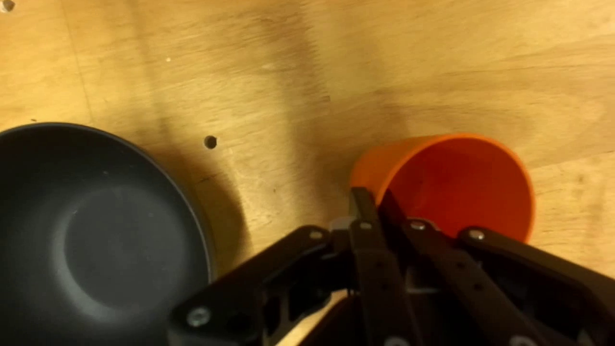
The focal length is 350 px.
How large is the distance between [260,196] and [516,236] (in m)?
0.157

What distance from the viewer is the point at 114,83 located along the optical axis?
252 mm

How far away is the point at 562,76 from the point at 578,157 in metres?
0.055

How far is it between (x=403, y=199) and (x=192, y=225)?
0.481 ft

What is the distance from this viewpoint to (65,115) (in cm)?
25.5

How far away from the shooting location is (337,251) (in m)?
0.121

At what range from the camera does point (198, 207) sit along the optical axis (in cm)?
19.6

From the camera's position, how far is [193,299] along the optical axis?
90mm

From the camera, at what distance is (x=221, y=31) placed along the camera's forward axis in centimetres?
24.5

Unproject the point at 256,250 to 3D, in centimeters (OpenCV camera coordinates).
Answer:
(-3.7, 5.5, 25.3)

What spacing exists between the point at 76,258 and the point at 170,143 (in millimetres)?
109

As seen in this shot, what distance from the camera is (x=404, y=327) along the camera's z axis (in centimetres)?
7.2

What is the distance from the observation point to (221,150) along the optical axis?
0.250 meters

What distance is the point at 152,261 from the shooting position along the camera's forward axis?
0.837 ft

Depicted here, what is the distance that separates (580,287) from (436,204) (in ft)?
0.445

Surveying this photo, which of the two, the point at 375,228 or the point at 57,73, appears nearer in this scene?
the point at 375,228

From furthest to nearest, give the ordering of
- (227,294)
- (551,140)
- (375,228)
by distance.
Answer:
1. (551,140)
2. (375,228)
3. (227,294)

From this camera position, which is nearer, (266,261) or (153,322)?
(266,261)

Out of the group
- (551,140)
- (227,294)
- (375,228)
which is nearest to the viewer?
(227,294)

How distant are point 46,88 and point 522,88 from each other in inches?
13.09

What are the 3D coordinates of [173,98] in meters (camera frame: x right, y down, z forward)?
(-0.096, -0.054, 0.250)

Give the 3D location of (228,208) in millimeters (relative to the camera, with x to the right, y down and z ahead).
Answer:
(-57, 24, 252)

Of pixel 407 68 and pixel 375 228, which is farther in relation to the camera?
pixel 407 68
